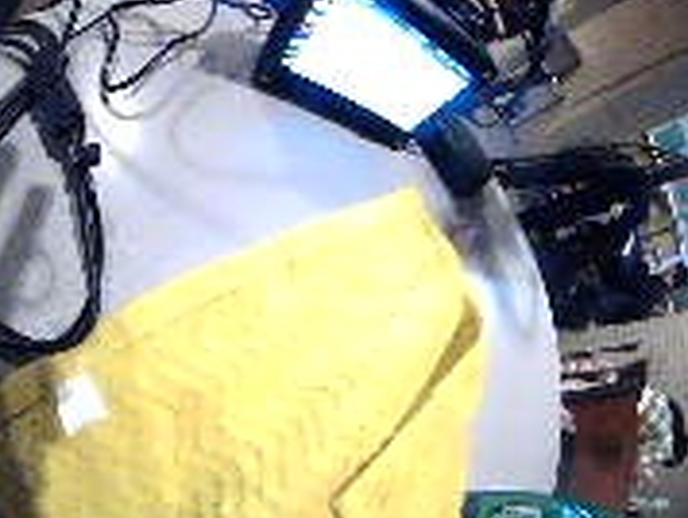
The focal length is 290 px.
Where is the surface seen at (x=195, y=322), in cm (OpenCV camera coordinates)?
(-6.9, 2.8, 12.3)

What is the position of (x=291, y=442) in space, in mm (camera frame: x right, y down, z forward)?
(-25, 89, 123)

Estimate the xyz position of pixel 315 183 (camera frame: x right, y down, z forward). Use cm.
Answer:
(-2.1, -5.5, 20.9)

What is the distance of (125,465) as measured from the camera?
0.079 metres

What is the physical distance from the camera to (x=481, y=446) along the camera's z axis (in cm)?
20.5

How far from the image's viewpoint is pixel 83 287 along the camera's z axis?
0.099 metres

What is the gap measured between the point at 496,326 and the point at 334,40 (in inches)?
11.13

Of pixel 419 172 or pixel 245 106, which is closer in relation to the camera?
pixel 245 106

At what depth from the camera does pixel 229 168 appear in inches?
6.98

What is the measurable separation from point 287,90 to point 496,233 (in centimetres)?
27.5

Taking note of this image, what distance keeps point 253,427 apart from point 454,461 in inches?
5.65

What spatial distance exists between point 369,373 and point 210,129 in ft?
0.618

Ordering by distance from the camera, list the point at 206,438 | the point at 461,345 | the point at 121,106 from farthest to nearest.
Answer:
the point at 461,345, the point at 121,106, the point at 206,438

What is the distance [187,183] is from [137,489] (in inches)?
6.24

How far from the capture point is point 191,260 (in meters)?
0.142

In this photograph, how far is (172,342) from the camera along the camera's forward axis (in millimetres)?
113

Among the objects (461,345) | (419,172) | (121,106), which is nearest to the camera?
(121,106)

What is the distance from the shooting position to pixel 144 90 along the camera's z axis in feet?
0.527

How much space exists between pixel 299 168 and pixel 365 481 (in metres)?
0.206

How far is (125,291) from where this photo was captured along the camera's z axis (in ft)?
0.385

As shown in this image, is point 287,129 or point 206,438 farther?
point 287,129

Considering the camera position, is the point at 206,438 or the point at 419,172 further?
the point at 419,172

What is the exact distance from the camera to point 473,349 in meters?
0.206
